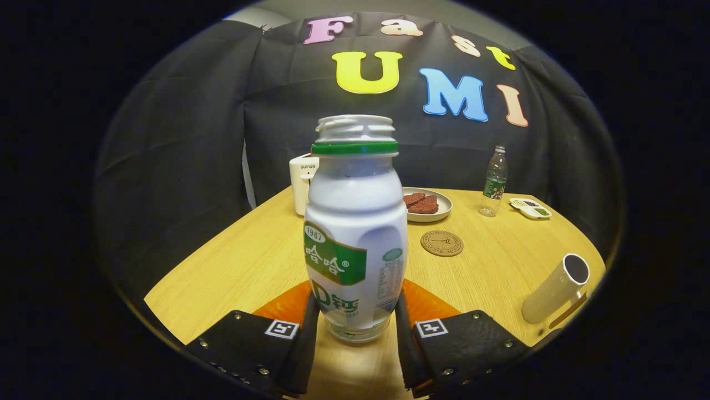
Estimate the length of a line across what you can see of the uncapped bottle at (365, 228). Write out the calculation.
True size ≈ 4.8 cm
Endpoints: (304, 228), (407, 228)
Apparent size = 407 - 304 = 103 px
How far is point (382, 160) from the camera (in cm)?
7.3
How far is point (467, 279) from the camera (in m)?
0.227
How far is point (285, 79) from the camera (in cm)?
54.8
